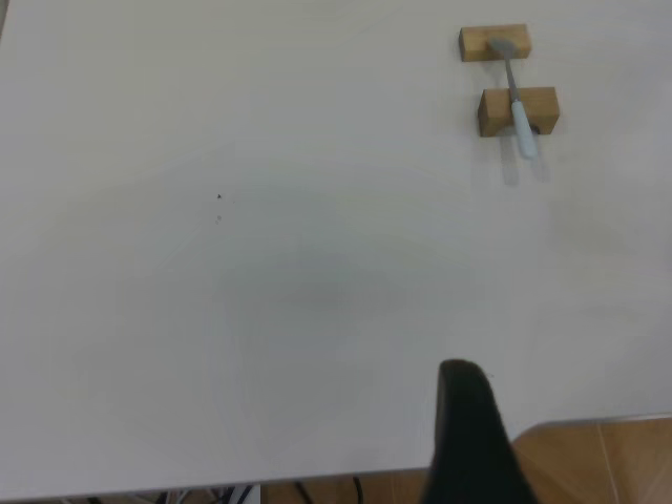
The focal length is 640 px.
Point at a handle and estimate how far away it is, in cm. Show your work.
Position in the image: (526, 141)
Opposite edges: (513, 103), (532, 159)
Size in the image = √((532 - 513)² + (159 - 103)²) = 59 px
Physical size ≈ 5.1 cm
Depth = focal length · physical size / size in the image = 640 · 5.1 / 59 = 55.3 cm
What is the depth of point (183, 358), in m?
0.487
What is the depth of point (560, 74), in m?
0.593
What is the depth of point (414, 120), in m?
0.577
